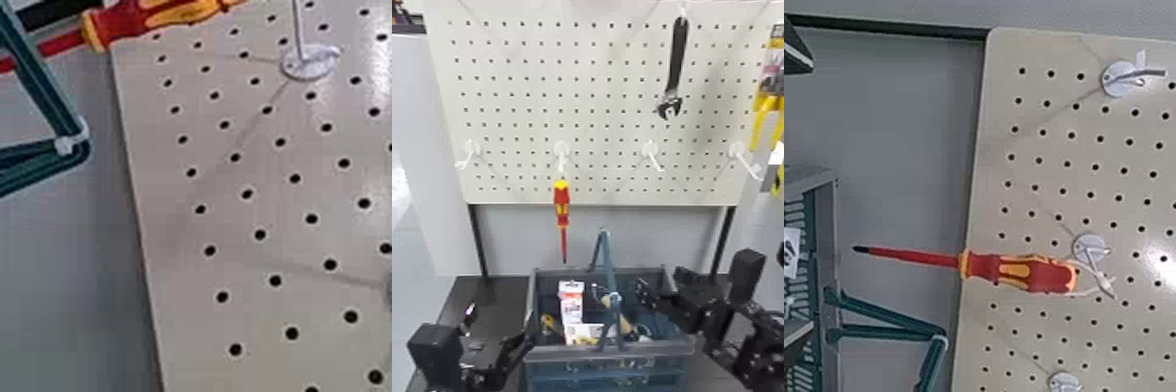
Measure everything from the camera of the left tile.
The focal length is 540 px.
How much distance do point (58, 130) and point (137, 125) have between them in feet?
0.43

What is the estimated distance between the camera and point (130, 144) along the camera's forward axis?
364mm

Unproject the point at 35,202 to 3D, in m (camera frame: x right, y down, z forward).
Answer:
(-0.123, 0.005, 0.404)

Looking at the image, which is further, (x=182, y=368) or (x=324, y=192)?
(x=324, y=192)

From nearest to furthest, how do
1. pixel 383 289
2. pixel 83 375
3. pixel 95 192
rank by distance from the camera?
pixel 383 289 < pixel 83 375 < pixel 95 192

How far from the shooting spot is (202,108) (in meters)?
0.37

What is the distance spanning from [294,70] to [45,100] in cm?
18.8

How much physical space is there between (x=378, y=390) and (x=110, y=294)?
0.553ft

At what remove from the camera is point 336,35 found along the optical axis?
370 millimetres

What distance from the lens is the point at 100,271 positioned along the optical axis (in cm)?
35.5

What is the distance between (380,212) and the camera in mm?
290

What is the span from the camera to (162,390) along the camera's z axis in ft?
0.97

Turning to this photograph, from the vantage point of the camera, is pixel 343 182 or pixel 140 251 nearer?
pixel 343 182

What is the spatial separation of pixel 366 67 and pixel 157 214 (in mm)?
162

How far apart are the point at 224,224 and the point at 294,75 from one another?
0.381 ft

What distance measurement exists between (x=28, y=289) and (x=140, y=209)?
0.334 ft

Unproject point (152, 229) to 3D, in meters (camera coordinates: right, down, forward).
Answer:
(-0.027, 0.020, 0.322)

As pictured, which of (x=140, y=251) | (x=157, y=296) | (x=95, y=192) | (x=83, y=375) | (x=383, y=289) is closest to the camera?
(x=383, y=289)

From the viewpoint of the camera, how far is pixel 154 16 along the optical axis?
295 mm

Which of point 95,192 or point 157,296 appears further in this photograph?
point 95,192

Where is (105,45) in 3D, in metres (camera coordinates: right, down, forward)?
(-0.052, -0.086, 0.302)

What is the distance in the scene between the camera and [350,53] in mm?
357

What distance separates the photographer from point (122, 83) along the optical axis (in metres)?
0.40
